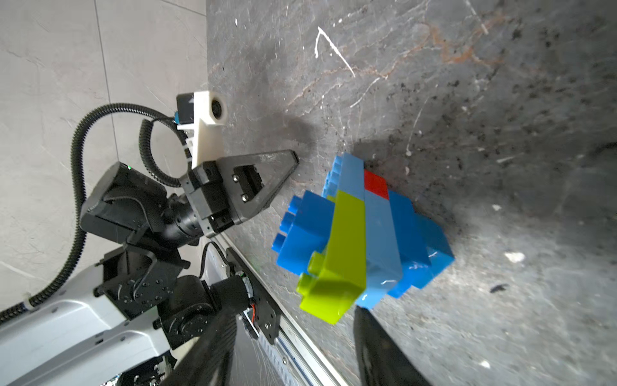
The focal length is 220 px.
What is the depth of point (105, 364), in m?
0.261
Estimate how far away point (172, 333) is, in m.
0.293
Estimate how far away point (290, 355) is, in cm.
32.8
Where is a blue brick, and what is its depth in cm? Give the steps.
Pixel: (307, 220)
Opposite edges: (287, 269), (320, 197)
Span in pixels = sqrt((320 - 287)^2 + (269 - 197)^2) = 79 px
Physical span: about 4.2 cm
Distance from the camera = focal length * physical span / span in pixels = 220 * 4.2 / 79 = 11.7 cm
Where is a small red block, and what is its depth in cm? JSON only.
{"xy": [376, 185], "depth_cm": 15.7}
